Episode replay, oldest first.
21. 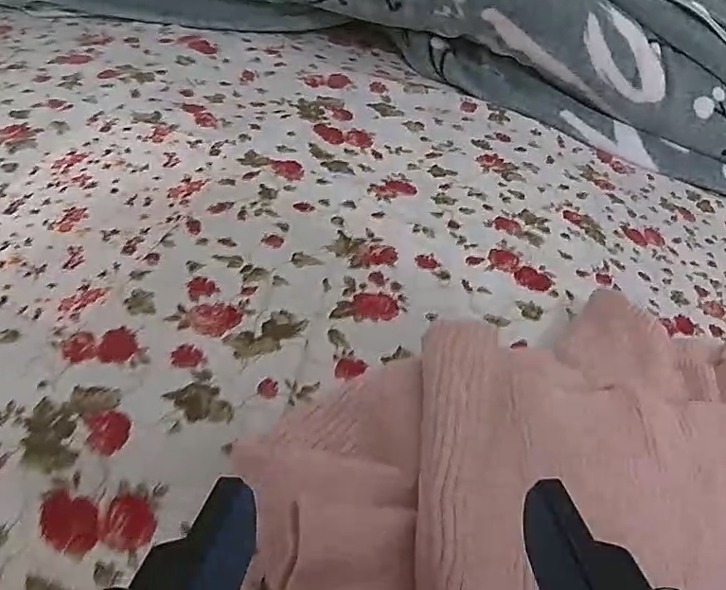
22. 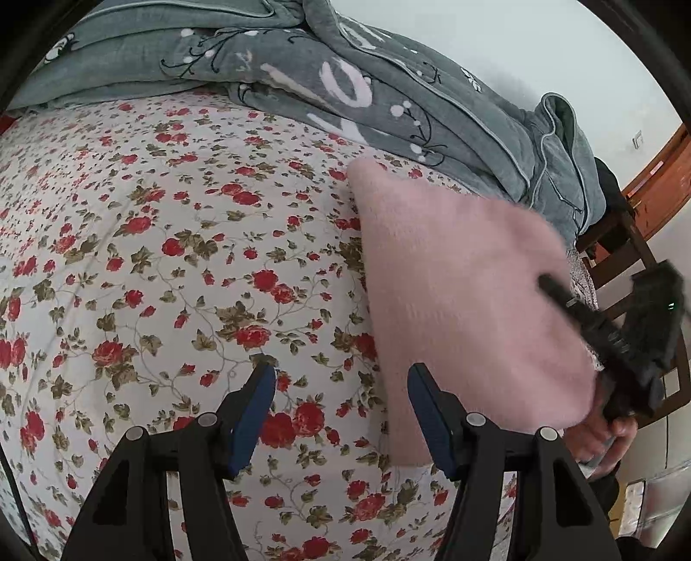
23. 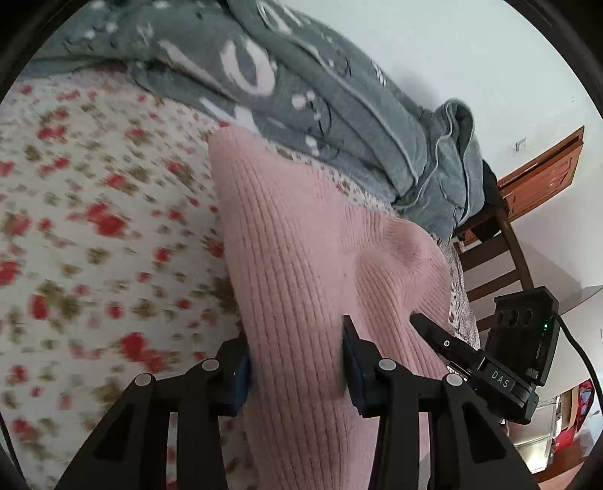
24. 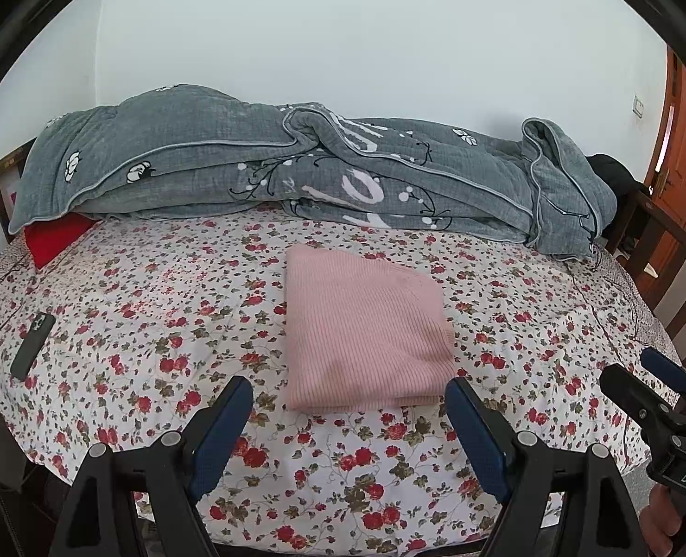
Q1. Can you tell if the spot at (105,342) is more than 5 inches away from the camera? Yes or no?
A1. Yes.

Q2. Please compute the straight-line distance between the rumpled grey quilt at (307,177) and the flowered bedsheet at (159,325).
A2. 15.7 inches.

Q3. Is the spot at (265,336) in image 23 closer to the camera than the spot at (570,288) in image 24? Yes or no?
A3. Yes.

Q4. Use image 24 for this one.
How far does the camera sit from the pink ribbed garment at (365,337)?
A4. 12.0 inches.

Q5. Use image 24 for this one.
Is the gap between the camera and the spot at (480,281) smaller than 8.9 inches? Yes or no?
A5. No.

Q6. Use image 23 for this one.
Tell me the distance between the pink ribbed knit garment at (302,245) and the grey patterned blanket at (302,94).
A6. 11.2 inches.

